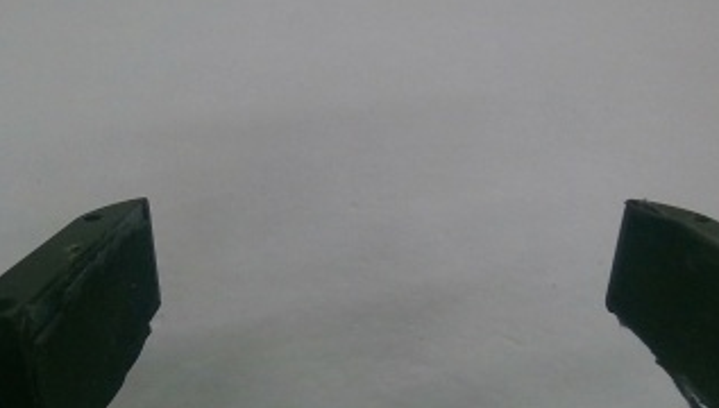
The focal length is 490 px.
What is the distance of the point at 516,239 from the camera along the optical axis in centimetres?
14.8

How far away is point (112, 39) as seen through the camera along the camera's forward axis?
172 mm

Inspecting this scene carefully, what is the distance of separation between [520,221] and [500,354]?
4.3 centimetres

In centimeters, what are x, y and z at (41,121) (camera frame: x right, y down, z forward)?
(-9.9, -2.6, 14.8)

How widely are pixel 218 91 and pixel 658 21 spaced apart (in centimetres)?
19.0

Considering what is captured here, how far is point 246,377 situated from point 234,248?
35mm

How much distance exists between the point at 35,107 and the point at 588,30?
0.212m

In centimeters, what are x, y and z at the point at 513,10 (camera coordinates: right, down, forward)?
(6.5, -8.2, 21.3)

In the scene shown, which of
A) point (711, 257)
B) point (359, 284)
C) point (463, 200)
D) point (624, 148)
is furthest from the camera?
point (624, 148)

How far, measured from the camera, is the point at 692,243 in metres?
0.081

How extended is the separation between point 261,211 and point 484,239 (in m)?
0.065

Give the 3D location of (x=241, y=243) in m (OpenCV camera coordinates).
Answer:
(-0.033, 0.011, 0.135)

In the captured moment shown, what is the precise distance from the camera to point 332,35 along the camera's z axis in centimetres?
18.9

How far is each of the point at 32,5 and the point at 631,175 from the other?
0.727 feet

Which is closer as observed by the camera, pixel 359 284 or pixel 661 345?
pixel 661 345

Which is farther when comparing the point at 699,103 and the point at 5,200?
the point at 699,103

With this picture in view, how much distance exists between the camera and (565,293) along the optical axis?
141 mm

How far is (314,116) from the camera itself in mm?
164

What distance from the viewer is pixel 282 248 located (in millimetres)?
136

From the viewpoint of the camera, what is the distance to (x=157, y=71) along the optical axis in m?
0.166

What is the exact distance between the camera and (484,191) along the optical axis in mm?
157

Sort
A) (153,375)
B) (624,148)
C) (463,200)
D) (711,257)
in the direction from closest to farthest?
(711,257) → (153,375) → (463,200) → (624,148)
